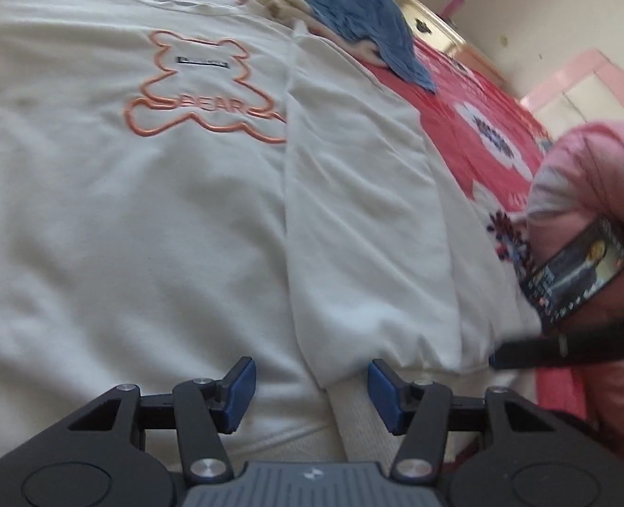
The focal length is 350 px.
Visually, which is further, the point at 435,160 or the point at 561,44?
the point at 561,44

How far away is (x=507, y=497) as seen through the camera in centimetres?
4.4

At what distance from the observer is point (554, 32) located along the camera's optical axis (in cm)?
111.1

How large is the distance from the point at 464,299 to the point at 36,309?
0.282 meters

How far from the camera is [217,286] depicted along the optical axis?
17.4cm

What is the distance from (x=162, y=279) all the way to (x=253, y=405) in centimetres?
7.6

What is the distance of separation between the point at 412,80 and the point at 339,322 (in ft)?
1.755

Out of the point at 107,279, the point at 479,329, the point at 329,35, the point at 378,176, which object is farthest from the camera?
the point at 329,35

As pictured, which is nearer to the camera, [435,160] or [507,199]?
[435,160]

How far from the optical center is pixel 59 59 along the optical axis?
0.686 feet

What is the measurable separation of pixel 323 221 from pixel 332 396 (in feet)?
0.363

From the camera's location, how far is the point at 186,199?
0.644 ft

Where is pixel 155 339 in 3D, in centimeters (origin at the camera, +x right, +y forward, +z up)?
(-7.2, 14.6, -3.8)

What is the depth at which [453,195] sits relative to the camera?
0.348m

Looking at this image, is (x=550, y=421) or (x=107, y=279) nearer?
(x=550, y=421)

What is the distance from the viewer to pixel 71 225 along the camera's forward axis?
0.154m

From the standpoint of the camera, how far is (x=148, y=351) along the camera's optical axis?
0.141 metres

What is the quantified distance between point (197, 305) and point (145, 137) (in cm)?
12.6

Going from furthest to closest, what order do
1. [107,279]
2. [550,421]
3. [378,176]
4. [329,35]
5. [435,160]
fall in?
[329,35], [435,160], [378,176], [107,279], [550,421]

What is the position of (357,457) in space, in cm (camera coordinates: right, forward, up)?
(2.3, 15.2, -10.1)

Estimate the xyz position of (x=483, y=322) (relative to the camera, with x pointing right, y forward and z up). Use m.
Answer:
(0.138, 0.254, -0.053)

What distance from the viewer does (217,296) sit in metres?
0.171

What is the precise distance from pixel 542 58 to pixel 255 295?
1791mm
